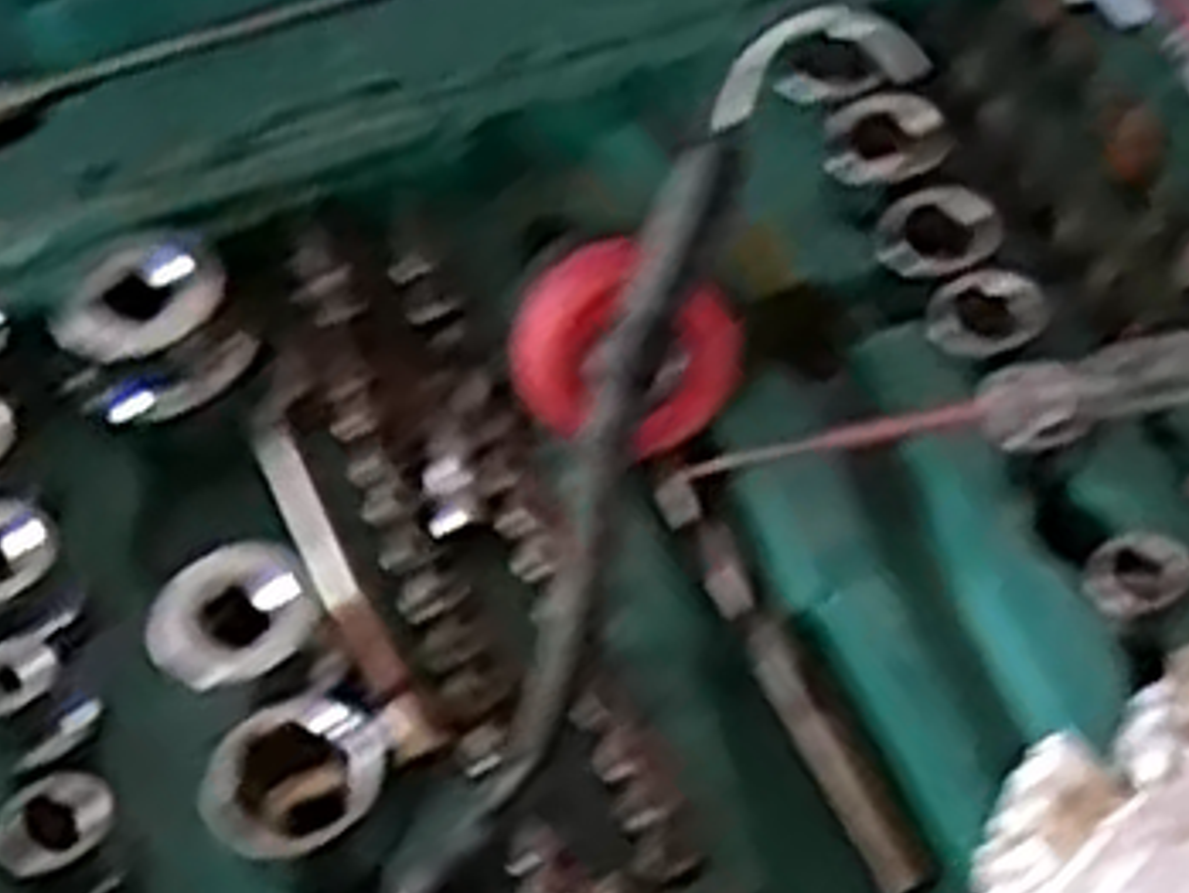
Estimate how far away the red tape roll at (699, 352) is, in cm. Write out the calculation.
Opposite edges: (507, 349), (744, 349)
Actual size ≈ 4.9 cm
Size in the image = 744 − 507 = 237 px
Focal length ≈ 1970 px
Depth = focal length × actual size / size in the image = 1970 × 4.9 / 237 = 40.7 cm
